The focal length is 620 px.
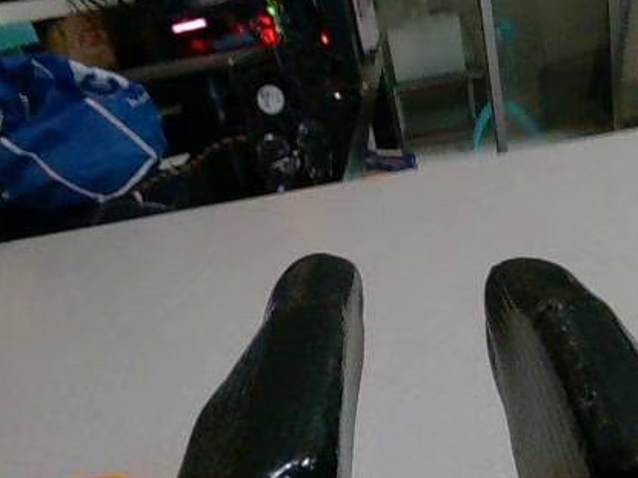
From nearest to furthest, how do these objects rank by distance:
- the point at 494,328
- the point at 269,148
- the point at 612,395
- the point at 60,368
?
1. the point at 612,395
2. the point at 494,328
3. the point at 60,368
4. the point at 269,148

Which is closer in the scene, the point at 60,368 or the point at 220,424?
the point at 220,424

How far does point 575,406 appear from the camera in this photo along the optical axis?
0.207 feet

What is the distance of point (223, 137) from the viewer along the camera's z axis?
1133mm

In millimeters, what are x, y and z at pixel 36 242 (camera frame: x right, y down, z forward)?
(-357, 4, 833)

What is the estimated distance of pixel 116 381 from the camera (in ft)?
1.51

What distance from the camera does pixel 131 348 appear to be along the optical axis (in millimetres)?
501

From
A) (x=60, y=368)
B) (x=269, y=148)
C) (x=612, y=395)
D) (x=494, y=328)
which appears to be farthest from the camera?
(x=269, y=148)

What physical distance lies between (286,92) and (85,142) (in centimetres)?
32.2

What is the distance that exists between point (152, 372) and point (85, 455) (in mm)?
79

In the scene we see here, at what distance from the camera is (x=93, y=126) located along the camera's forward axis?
3.084 feet

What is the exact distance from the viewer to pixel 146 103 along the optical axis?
1.03 m

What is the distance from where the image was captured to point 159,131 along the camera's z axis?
100.9 cm

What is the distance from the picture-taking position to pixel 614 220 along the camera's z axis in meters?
0.49

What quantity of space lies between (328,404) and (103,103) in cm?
97.3

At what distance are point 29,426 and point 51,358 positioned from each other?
0.299ft

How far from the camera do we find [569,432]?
0.208 feet

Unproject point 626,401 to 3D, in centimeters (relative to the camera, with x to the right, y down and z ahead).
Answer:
(3.1, 1.7, 6.1)

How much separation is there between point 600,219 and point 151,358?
36.9cm

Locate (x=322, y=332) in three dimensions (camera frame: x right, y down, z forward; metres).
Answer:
(0.001, 0.011, 0.076)

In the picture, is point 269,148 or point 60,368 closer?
point 60,368

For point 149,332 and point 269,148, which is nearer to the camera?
point 149,332

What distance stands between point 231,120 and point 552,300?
1111 millimetres
